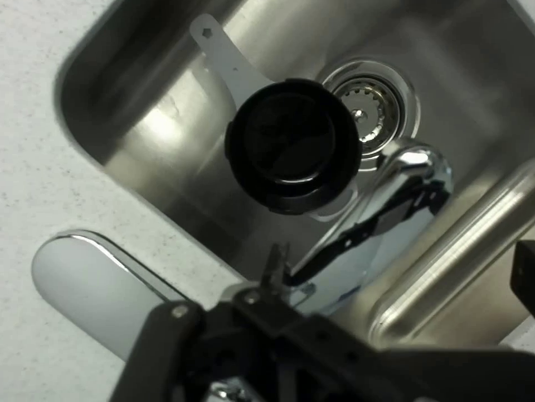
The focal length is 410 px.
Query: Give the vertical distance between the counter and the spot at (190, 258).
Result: Its height is 0.0 in.
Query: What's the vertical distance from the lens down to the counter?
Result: It's 10.9 in up.
